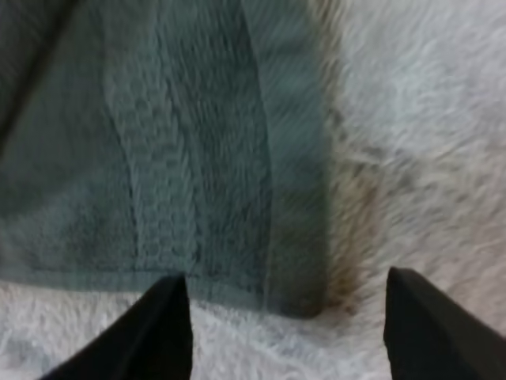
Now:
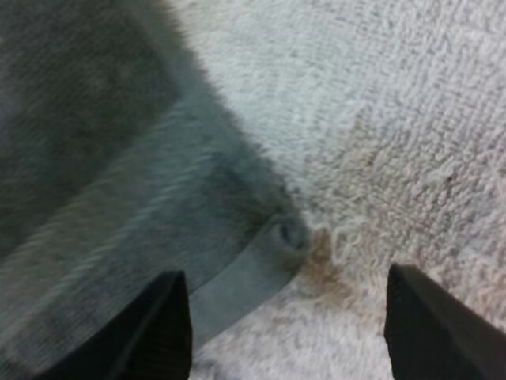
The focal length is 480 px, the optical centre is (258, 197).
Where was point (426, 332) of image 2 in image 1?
on the gripper
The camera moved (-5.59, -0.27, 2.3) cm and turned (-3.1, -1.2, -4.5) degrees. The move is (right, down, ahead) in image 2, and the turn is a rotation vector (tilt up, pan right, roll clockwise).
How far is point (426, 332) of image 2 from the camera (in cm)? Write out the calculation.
In image 1: it moves with the camera, so can't triangulate
Estimated depth ≈ 10.1 cm
